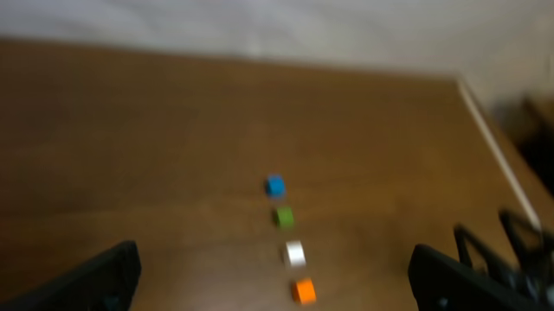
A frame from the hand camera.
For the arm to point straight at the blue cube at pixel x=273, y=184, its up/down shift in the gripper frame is 8.1 in down.
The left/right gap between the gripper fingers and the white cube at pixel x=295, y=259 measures 0.9 in to the right.
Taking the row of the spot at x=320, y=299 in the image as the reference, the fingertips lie above it.
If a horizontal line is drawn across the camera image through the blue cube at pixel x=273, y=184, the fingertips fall below it.
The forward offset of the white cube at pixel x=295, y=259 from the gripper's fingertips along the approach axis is 10.7 in.
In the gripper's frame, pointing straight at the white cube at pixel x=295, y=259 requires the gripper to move down.
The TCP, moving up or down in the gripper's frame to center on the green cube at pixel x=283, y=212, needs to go 9.2 in down.
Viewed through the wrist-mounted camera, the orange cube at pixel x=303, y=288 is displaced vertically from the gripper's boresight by 12.1 in down.
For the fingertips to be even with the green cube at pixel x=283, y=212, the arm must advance 12.8 in.
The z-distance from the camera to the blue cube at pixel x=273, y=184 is 20.4 in.
